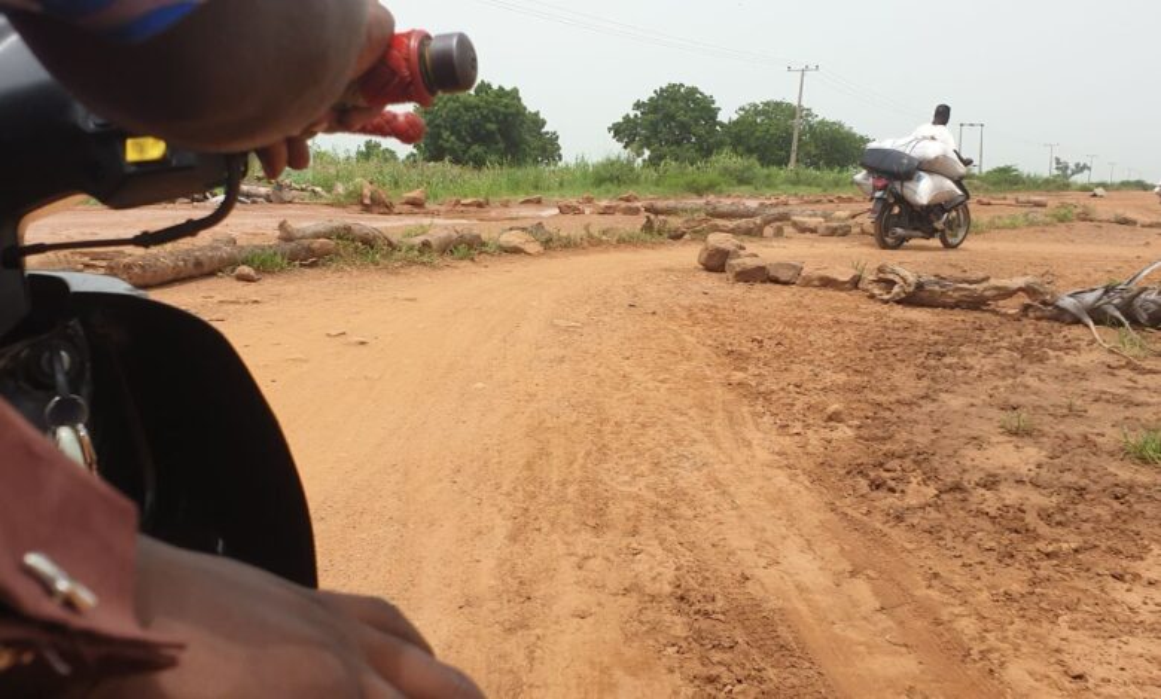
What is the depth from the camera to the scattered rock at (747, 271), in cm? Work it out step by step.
Edges: (726, 270), (768, 270)
Real size parallel to the image plane ≈ 34.0 cm
Size in the image = 768 − 726 = 42 px
Focal length ≈ 940 px
Distance from the camera = focal length × real size / size in the image = 940 × 34.0 / 42 = 761.0 cm
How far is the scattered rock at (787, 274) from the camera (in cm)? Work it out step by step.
Edges: (766, 270), (802, 271)
Real size parallel to the image plane ≈ 28.5 cm
Size in the image = √((802 − 766)² + (271 − 270)²) = 36 px
Distance from the camera = focal length × real size / size in the image = 940 × 28.5 / 36 = 744.2 cm
